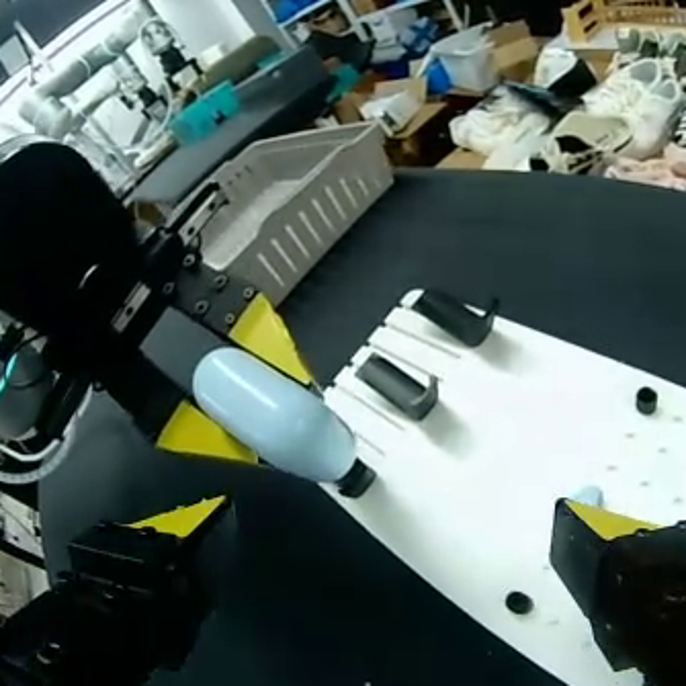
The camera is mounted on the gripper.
Determine the physical width of the case located at <277, 416>. (in centimeters)
Best guess: 2.3 centimeters.
Say the depth of the case located at <277, 416>. (in centimeters)
Close to 11.5 centimeters.
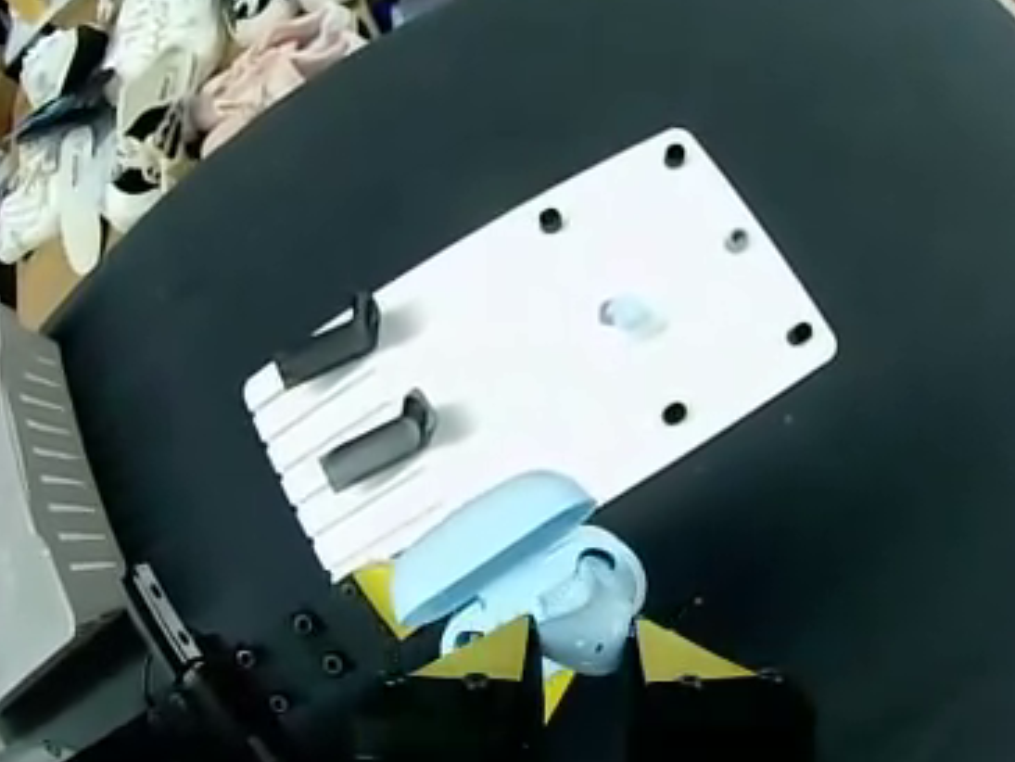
Determine the physical width of the flat white perforated board located at <521, 357>. (in centimeters)
Best guess: 16.0 centimeters.
Say the depth of the flat white perforated board located at <521, 357>. (in centimeters)
Close to 29.8 centimeters.
